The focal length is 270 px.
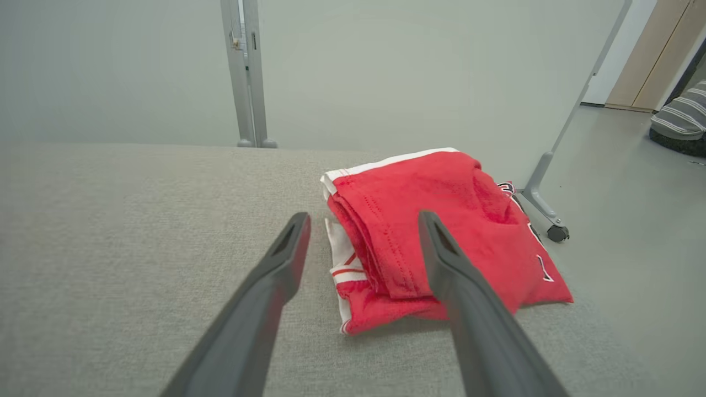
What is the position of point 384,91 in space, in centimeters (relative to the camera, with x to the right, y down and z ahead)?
(8.3, -29.0, 73.6)

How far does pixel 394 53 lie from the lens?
685mm

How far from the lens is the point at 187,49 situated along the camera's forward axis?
24.06 inches

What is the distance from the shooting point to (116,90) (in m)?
0.636

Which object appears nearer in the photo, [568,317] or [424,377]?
[424,377]

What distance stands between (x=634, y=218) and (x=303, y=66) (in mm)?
1521

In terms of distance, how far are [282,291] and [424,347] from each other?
157 mm

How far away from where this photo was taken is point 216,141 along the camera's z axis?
74.2 centimetres

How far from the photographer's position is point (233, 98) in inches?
27.06

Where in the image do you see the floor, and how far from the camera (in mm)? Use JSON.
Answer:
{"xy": [634, 220], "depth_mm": 1152}

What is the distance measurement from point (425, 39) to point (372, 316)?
0.714 meters

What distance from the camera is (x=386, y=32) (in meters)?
0.656

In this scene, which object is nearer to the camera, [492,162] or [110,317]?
[110,317]

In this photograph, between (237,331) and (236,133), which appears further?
(236,133)

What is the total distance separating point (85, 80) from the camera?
24.18 inches

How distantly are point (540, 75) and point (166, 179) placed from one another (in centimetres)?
93.5

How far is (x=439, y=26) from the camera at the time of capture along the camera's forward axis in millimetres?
663

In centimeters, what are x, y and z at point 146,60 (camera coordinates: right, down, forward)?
(-48.3, -32.2, 61.1)
